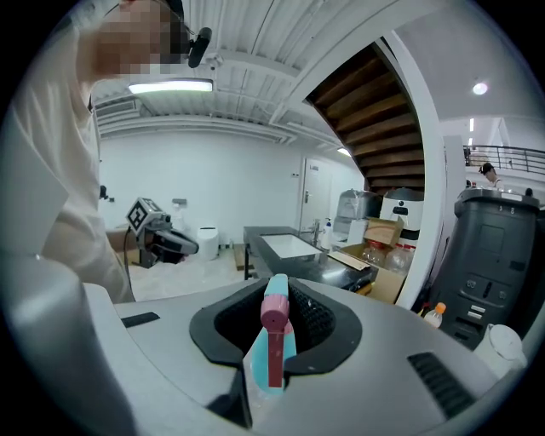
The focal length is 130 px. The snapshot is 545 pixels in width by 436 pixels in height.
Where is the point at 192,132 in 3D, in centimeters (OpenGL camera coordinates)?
(-175.3, 174.1, -206.6)

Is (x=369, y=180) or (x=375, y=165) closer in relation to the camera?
(x=375, y=165)

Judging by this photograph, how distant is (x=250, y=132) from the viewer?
2.426m

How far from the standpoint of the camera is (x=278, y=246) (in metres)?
0.790

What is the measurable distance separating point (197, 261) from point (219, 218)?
37.98 inches

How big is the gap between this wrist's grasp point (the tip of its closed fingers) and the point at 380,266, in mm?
1228

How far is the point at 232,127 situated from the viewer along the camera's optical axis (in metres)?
2.107

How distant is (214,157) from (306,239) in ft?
8.206

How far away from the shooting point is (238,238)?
2803 millimetres

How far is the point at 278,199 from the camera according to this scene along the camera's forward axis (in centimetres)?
304.0

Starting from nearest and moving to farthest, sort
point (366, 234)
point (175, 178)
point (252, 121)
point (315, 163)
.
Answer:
point (366, 234) < point (175, 178) < point (252, 121) < point (315, 163)

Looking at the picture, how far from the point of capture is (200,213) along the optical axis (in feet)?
7.919

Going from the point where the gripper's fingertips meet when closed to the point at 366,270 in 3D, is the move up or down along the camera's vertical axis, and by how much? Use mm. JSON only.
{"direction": "down", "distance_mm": 194}

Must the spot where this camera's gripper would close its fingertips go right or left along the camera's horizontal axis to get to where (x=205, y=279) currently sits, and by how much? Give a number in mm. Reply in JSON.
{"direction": "left", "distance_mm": 1014}

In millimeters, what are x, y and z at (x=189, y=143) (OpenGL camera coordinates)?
(-1802, 1496, -2090)

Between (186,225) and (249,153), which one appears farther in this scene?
(249,153)

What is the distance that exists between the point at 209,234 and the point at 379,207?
289.0 centimetres

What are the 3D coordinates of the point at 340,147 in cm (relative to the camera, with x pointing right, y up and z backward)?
(153.6, 172.9, -279.2)

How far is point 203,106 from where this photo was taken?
1.797 metres

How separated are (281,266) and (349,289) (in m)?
0.296

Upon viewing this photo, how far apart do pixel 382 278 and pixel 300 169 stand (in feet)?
9.706

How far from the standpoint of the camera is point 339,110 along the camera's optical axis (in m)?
1.435

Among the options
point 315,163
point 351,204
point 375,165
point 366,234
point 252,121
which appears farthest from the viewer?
point 315,163

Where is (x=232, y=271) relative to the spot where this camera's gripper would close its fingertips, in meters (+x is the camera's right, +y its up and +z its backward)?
(-0.725, -0.803, -1.773)

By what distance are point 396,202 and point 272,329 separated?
160.2cm

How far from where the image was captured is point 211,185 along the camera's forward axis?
2422 millimetres

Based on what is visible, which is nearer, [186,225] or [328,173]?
[186,225]
